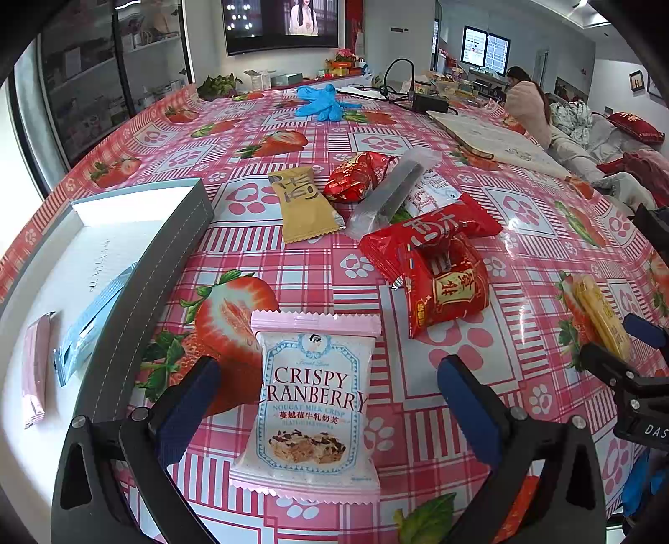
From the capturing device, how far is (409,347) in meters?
0.118

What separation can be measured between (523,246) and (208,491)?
25.6 cm

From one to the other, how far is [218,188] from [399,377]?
210 millimetres

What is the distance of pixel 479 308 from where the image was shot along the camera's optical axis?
119 mm

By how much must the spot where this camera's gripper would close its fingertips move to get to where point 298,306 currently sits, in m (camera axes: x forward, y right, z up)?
(0.002, -0.015, 0.024)

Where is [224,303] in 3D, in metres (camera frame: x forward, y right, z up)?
(0.134, -0.058, -0.010)

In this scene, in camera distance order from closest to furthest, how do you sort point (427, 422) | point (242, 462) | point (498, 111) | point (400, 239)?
point (242, 462) < point (427, 422) < point (400, 239) < point (498, 111)

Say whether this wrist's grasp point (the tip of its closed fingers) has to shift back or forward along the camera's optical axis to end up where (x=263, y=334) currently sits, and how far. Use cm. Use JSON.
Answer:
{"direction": "back", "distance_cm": 2.6}

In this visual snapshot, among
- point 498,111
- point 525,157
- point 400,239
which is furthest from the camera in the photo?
point 498,111

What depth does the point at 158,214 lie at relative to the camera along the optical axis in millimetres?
176

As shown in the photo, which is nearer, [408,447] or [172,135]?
[408,447]

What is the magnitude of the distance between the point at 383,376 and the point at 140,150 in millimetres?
468

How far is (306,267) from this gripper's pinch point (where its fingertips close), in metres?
0.050

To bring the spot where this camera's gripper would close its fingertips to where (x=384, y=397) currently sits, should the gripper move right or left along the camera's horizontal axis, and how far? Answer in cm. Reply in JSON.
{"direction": "right", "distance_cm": 2.5}

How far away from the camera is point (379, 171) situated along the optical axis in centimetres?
16.8

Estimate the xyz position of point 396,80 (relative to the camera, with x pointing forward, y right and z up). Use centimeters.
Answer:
(322.1, 115.1, 347.1)

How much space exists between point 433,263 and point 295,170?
0.445ft

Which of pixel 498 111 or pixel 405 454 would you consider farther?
pixel 498 111

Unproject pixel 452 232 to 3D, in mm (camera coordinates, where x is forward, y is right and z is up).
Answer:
(135, 72, 31)

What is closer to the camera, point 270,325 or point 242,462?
point 242,462

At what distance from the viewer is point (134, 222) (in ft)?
0.595

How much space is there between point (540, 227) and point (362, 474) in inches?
9.85

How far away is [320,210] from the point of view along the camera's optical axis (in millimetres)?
160

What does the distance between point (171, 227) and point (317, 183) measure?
0.407ft

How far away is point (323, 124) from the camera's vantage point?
1.020 ft

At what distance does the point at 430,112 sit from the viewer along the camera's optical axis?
356mm

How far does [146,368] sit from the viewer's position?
10.7 centimetres
